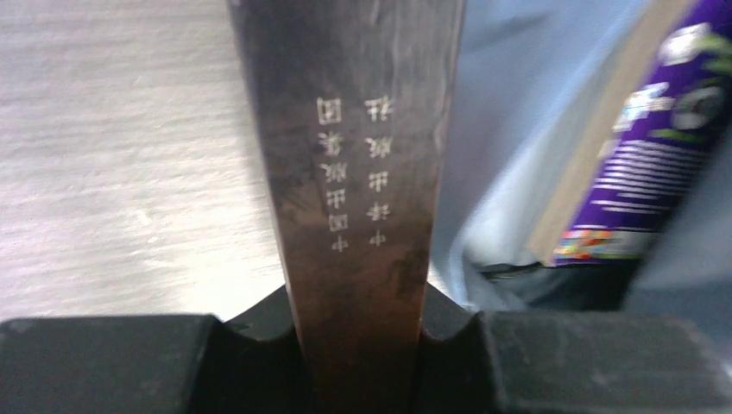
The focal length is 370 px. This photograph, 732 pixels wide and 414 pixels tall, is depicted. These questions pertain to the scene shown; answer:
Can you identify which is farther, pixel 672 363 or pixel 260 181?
pixel 260 181

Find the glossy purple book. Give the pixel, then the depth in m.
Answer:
[656,129], 0.254 m

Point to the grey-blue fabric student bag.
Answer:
(501, 121)

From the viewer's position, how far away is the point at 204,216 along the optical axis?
0.245 m

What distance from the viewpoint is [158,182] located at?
0.739 feet

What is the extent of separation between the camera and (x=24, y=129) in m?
0.193

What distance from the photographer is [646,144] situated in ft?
0.849

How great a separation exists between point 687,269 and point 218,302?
0.326 metres

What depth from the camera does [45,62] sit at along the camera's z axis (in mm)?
181

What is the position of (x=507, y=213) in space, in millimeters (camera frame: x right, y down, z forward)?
(111, 4, 293)

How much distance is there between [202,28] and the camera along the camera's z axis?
0.626 ft

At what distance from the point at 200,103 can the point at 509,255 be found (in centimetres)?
26.1

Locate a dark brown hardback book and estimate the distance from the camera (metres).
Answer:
[358, 172], 0.057 metres

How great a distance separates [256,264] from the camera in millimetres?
275

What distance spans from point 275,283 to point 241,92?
146 mm

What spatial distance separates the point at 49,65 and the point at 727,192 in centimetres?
37.7

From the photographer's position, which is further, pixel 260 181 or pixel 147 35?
pixel 260 181

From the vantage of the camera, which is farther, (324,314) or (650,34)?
(650,34)

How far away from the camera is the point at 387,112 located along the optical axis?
0.173 feet

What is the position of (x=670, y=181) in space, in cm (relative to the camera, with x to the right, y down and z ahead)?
(23.7, -2.0, 28.7)
